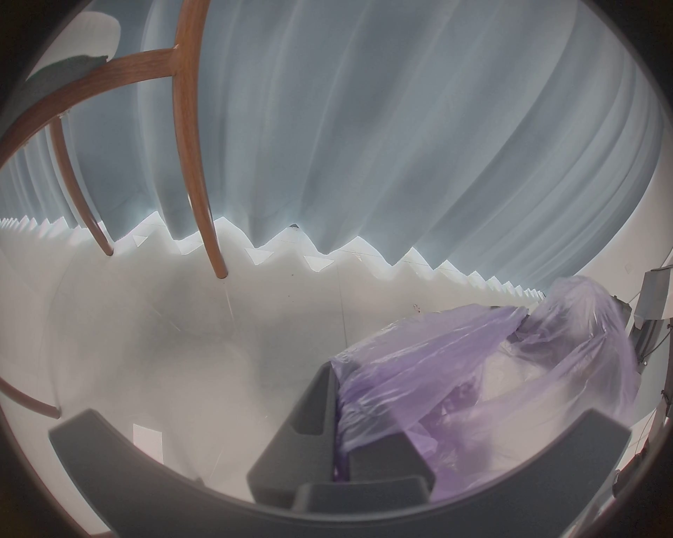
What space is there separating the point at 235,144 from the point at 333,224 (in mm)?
266

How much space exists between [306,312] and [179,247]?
376 mm

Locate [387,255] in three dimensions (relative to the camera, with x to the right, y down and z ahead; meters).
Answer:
(0.154, -0.045, 0.537)

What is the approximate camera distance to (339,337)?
0.395 m

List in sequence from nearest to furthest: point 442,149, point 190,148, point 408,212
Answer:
point 190,148
point 442,149
point 408,212

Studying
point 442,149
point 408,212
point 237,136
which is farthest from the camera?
point 408,212

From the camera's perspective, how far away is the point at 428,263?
0.628 meters

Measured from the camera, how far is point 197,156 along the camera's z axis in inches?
6.86

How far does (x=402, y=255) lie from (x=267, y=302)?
0.386 metres

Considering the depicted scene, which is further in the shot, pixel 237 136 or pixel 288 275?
pixel 288 275

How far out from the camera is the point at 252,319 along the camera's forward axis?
1.168ft

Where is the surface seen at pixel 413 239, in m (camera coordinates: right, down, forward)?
(0.205, -0.080, 0.456)

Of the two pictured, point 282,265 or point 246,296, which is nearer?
point 246,296

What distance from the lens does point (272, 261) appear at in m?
0.460

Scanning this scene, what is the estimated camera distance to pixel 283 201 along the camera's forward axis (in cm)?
40.2

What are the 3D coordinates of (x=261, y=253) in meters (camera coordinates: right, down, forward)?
(-0.199, -0.043, 0.464)

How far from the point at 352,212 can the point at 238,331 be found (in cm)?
34.7

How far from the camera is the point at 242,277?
40.6 centimetres

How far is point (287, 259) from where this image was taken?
1.579 ft

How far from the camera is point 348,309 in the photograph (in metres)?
0.448

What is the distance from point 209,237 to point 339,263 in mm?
342

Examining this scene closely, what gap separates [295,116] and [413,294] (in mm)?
555

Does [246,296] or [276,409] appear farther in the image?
[246,296]
